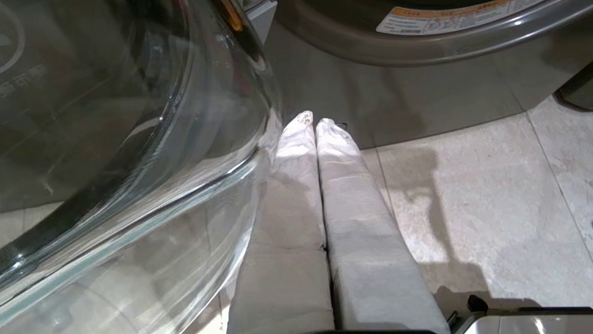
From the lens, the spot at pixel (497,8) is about 0.484 m away.
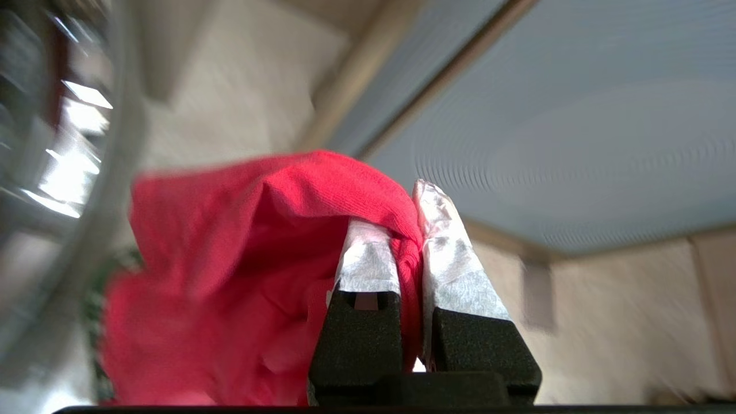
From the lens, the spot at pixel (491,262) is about 1.132 m away.
